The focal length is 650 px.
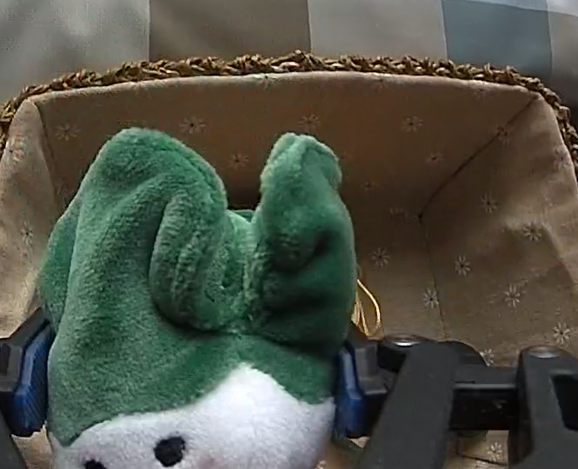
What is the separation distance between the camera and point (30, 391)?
9.9 centimetres

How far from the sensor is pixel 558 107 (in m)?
0.257

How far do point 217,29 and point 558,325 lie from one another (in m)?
0.184

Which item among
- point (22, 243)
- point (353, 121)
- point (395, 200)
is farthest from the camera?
point (395, 200)

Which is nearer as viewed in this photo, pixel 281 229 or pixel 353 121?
pixel 281 229

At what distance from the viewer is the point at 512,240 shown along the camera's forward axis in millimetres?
277

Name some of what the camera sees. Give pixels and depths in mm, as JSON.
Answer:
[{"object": "green-hooded white plush toy", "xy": [195, 286], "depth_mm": 103}, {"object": "fabric-lined woven basket", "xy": [492, 201], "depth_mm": 285}]

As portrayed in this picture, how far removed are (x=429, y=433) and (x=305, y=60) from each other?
175 mm

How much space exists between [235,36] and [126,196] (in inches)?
5.58

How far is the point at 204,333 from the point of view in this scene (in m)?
0.106

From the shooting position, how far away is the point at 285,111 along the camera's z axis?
0.778 feet

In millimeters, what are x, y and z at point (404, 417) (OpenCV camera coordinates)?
(15, 24, 82)

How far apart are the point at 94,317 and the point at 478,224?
22.5 centimetres

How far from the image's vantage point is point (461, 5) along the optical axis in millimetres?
264

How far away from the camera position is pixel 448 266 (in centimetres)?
31.2

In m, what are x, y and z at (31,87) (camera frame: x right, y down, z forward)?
(-0.084, -0.048, 0.197)

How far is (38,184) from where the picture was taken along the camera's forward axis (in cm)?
20.7
